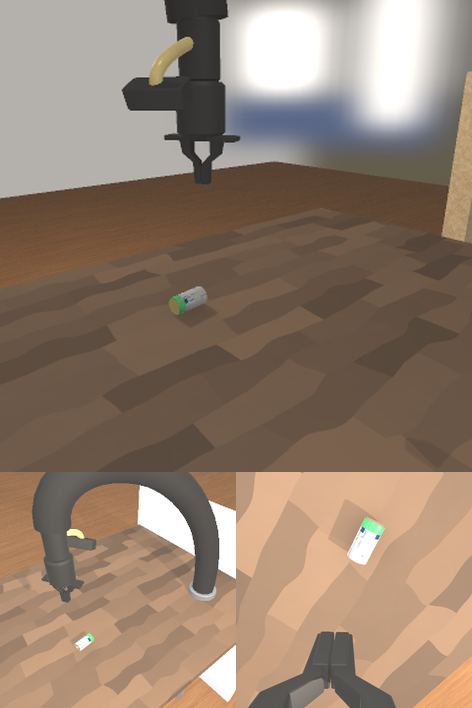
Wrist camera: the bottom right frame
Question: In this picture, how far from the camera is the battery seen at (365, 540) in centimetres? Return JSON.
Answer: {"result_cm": 25.2}

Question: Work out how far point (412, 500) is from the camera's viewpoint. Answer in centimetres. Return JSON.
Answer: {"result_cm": 25.7}

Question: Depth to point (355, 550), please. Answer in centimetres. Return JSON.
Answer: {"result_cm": 25.9}

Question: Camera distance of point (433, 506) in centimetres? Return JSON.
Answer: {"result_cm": 26.0}

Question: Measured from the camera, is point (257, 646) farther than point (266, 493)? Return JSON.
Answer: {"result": true}

